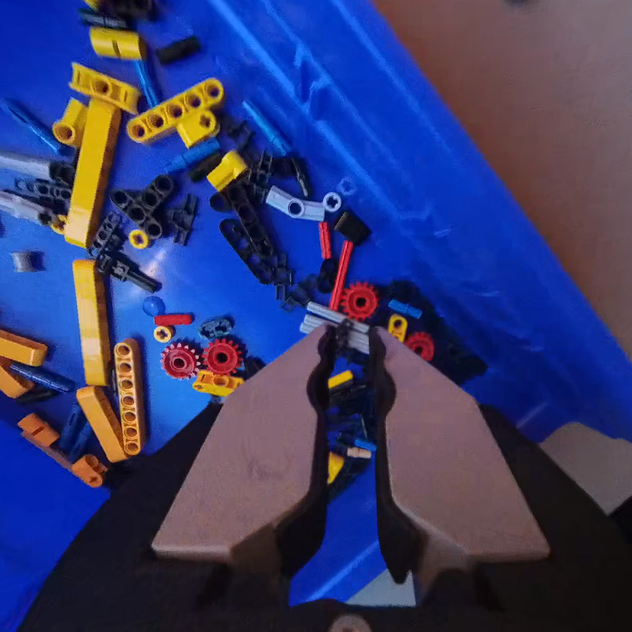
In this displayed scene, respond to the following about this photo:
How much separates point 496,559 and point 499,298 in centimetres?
7.3

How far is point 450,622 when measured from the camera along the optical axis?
4.5 centimetres

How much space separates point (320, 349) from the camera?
11.7 centimetres

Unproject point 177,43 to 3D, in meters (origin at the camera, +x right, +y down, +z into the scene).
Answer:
(-0.049, -0.096, 0.162)

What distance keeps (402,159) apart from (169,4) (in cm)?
12.0

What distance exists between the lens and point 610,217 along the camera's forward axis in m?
0.182

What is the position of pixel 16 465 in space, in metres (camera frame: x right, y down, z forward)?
(-0.131, 0.068, 0.180)

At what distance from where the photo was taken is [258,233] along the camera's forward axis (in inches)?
6.88

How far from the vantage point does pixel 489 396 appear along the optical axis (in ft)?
0.558

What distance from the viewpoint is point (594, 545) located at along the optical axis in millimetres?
56

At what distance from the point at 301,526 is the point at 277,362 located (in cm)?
5.1

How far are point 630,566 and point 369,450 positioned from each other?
0.148 meters

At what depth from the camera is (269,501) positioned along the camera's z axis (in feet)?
0.227

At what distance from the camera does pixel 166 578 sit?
0.058 metres

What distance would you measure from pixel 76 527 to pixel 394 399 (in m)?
0.168

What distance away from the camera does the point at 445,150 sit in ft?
0.265

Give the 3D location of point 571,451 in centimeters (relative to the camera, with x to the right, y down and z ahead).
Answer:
(14.8, 7.8, 20.5)
